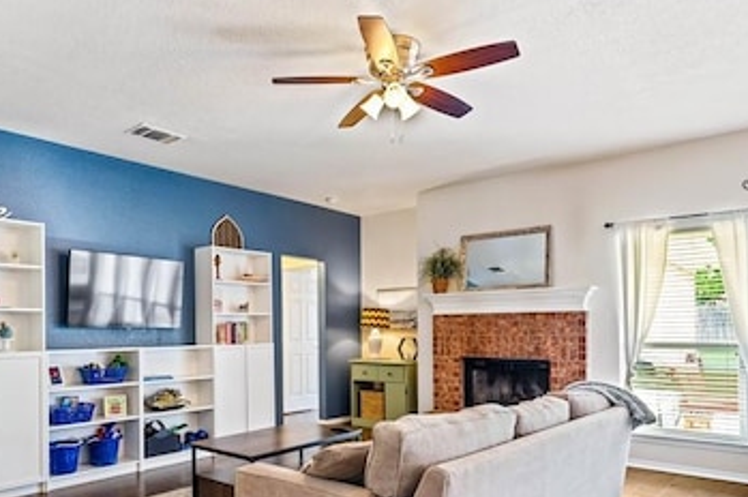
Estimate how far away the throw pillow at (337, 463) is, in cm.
222.1
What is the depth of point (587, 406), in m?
3.117
